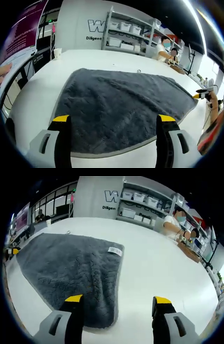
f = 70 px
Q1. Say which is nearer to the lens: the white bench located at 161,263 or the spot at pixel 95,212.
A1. white bench located at 161,263

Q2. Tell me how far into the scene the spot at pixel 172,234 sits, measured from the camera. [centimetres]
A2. 80.6

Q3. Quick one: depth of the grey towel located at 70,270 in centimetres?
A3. 18.0

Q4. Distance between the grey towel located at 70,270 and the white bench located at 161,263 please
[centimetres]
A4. 35.4

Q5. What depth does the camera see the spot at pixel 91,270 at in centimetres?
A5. 19.2

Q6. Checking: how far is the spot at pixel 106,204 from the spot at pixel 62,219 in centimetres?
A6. 164.3

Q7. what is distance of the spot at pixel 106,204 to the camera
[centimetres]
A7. 195.2

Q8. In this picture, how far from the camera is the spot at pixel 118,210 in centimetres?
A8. 204.8

